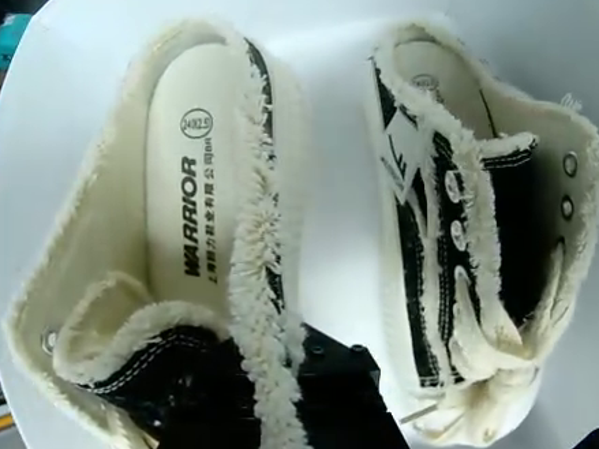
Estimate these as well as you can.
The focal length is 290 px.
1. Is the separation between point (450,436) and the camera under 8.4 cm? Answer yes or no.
No.
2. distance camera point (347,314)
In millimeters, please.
175 mm.
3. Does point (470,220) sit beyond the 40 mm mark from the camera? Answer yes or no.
Yes.
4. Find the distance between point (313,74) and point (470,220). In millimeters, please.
161 mm.
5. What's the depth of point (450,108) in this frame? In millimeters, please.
144 mm.
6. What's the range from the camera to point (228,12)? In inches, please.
6.3 in.
